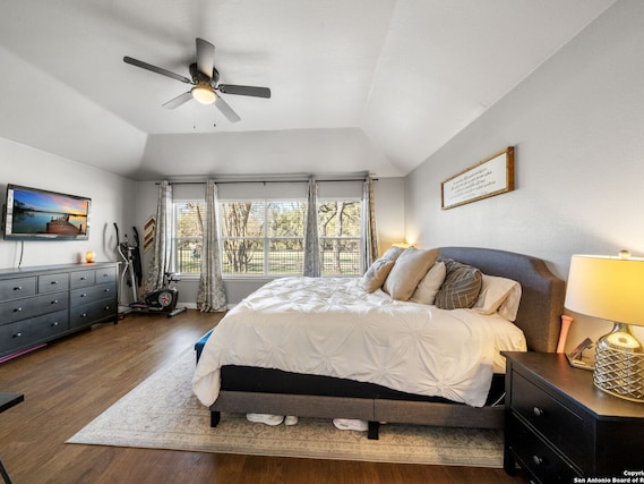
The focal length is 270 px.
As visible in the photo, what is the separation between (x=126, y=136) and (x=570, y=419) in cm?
516

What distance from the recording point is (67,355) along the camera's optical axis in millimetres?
2733

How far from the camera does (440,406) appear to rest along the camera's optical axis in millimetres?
1662

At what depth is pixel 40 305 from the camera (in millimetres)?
2819

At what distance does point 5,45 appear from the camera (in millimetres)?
2167

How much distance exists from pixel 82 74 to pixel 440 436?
14.1ft

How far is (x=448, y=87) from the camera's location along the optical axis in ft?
7.90

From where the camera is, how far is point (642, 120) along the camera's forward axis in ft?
4.30

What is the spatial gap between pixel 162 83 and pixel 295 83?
1.38m

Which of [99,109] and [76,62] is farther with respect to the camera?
[99,109]

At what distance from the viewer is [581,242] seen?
159 cm

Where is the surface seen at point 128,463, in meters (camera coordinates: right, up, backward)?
(-1.09, -1.23, -1.46)

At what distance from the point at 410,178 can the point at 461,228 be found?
72.4 inches

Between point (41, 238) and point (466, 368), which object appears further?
point (41, 238)

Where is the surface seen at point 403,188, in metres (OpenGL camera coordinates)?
(1.38, 0.92, -4.77)

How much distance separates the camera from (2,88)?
2.46 metres

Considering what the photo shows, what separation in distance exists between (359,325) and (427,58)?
84.5 inches

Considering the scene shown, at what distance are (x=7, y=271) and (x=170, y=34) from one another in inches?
112

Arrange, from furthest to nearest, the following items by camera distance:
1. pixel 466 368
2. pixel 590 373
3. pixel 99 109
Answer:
pixel 99 109 > pixel 466 368 > pixel 590 373

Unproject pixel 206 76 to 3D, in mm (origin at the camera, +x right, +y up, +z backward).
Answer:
(-982, 1395, -2244)

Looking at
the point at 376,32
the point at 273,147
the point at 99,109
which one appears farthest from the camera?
the point at 273,147

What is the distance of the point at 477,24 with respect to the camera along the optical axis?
180cm

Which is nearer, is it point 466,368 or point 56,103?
point 466,368
